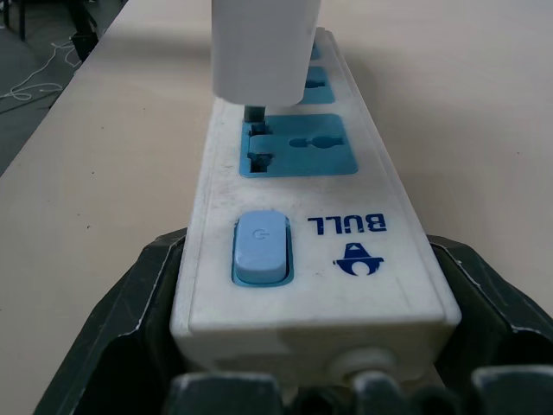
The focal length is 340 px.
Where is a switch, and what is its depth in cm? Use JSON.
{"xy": [260, 247], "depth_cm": 6.8}
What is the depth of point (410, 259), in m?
0.068
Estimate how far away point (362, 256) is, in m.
0.069
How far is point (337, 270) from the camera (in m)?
0.067
